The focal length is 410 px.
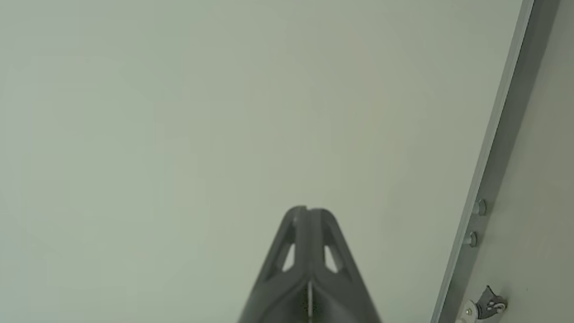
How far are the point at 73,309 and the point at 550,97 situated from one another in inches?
42.36

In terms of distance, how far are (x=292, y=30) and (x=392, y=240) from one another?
0.498 meters

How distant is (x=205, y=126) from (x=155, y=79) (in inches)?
4.55

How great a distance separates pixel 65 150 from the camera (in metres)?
0.747

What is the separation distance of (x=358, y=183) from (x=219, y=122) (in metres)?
0.299

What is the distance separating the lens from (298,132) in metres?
0.761

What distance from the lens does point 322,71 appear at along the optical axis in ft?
2.339

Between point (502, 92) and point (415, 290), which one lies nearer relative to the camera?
point (502, 92)

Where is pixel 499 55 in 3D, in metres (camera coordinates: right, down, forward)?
(0.370, -0.184, 0.709)

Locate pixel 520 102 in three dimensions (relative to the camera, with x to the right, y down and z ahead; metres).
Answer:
(0.458, -0.114, 0.790)

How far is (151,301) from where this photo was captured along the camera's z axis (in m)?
0.922

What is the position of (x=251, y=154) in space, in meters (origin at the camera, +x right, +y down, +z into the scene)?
(-0.067, -0.011, 0.777)

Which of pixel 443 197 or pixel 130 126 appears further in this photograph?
pixel 443 197

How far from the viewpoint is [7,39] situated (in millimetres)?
656

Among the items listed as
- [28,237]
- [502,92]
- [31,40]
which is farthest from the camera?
[28,237]

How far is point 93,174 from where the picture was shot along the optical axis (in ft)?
2.533

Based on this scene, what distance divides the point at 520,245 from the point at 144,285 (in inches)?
31.42

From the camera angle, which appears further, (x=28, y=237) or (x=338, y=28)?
(x=28, y=237)

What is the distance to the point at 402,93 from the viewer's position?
2.415ft

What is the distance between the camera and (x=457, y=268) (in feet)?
3.353

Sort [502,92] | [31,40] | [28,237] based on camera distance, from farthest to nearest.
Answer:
1. [28,237]
2. [502,92]
3. [31,40]

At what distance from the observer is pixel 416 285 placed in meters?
0.957

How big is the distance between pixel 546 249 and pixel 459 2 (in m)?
0.457
